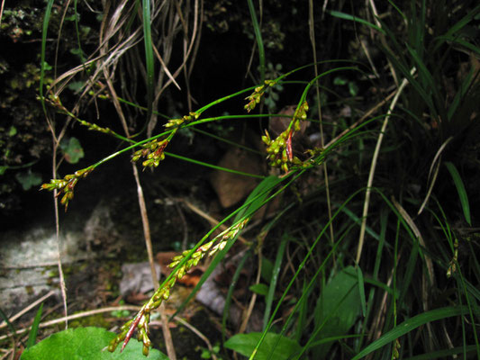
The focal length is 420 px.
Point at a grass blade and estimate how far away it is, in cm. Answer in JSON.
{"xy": [275, 279], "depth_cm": 27.0}
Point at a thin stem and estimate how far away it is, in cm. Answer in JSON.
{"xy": [373, 168], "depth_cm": 27.1}
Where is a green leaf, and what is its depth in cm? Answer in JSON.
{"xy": [337, 308], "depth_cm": 23.9}
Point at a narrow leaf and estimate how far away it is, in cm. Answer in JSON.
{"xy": [460, 191], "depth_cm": 23.6}
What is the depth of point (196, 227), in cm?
36.5
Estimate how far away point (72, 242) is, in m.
0.327
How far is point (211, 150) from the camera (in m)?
0.372
